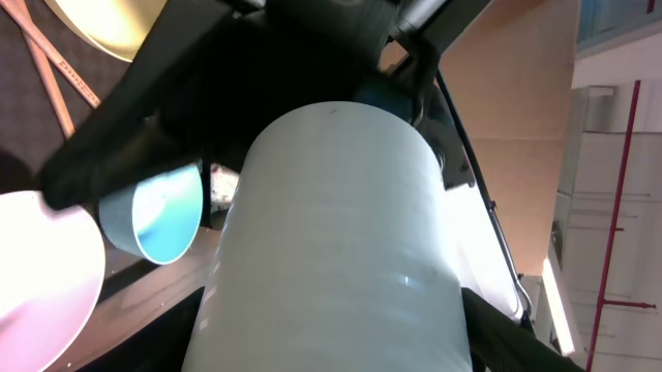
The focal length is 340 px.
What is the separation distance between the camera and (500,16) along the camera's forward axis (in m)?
0.976

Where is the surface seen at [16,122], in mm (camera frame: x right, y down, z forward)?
(-223, -45, 233)

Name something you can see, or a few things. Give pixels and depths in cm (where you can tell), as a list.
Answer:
- white panel [590, 207]: 271.1 cm
- grey-blue band [621, 21]
- plain tan wall [517, 134]: 101.4 cm

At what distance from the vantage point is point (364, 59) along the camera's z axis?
0.120 meters

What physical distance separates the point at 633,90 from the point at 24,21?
343.3 cm

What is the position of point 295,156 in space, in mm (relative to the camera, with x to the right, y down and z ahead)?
(-10, -8, 85)

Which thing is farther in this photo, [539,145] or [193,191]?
[539,145]

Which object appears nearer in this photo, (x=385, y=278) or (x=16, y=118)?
(x=385, y=278)

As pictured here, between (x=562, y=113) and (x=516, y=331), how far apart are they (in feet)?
3.748

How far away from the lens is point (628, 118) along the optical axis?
2.546 m

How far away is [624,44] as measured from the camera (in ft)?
6.555

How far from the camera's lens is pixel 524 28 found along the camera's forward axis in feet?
3.166

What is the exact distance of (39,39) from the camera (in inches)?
9.36

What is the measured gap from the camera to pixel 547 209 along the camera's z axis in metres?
1.032

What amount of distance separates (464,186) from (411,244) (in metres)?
0.175

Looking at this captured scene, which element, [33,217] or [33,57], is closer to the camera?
[33,217]

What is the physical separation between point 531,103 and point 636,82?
7.651ft

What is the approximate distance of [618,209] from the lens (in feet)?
8.672
